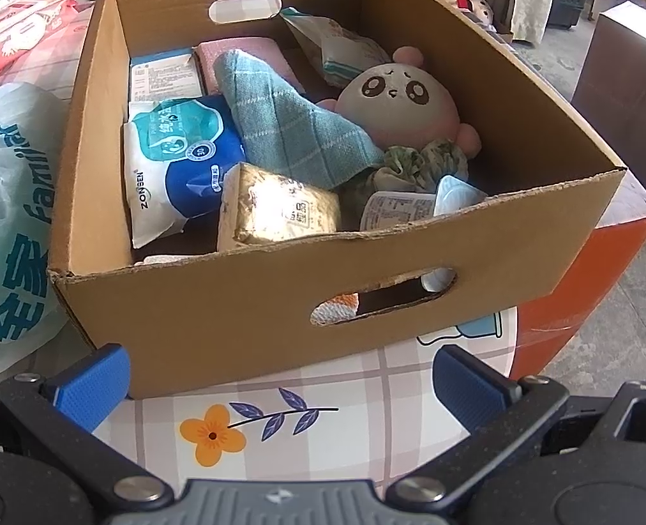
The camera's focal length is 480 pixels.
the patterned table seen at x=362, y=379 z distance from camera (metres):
0.287
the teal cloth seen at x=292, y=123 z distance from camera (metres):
0.338
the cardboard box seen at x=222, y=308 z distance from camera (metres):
0.206
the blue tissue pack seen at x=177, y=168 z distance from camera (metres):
0.308
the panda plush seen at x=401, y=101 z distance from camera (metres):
0.332
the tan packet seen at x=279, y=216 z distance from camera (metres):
0.281
